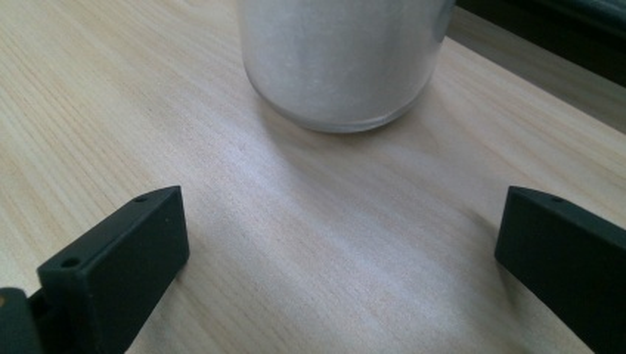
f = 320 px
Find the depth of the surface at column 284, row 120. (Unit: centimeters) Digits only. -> 15.6
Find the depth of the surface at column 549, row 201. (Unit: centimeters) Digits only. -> 8.2
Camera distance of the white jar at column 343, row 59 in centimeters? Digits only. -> 11.0
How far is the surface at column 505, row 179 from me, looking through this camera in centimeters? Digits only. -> 14.1
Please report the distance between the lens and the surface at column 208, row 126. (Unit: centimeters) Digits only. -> 15.3
